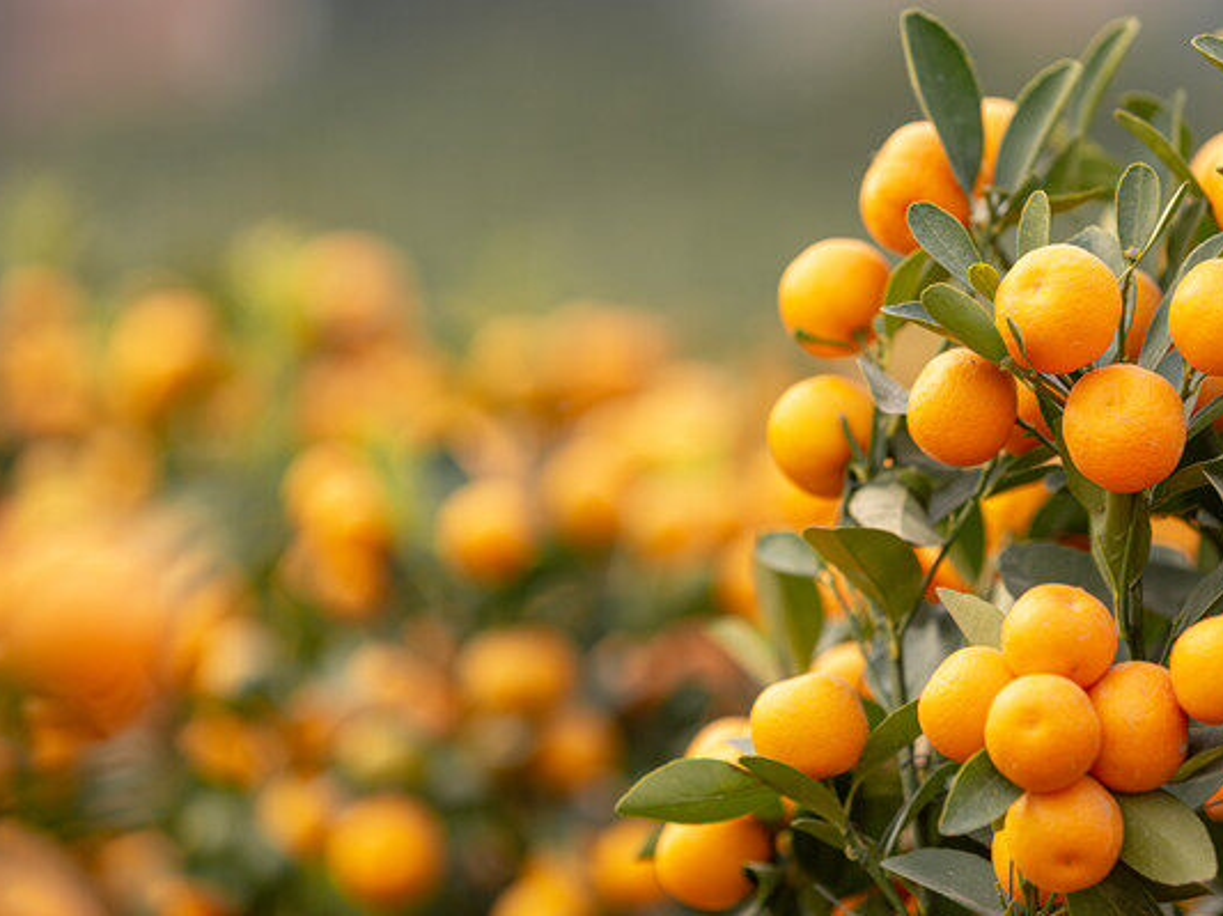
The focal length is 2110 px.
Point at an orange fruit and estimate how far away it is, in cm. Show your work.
Location: (1058, 308)
Endpoints: (1045, 373), (1072, 246)
Size in the image = √((1072 − 1045)² + (373 − 246)²) = 130 px
Physical size ≈ 3.8 cm
Distance from the camera = focal length × physical size / size in the image = 2110 × 3.8 / 130 = 61.7 cm
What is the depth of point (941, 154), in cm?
75.0
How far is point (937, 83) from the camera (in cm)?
74.6
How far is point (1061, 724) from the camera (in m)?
0.608
